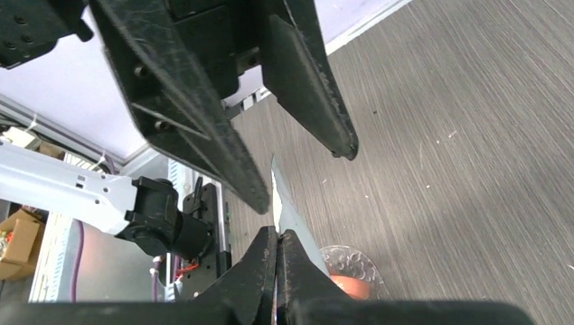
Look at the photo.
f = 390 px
> Judge whether the point at <398, 137> lies more than 20 centimetres away from the camera.
yep
> Judge whether the point at <67, 189> lies more than 80 centimetres away from the camera.
nope
> Judge whether the point at <94, 267> lies more than 200 centimetres away from the camera.
nope
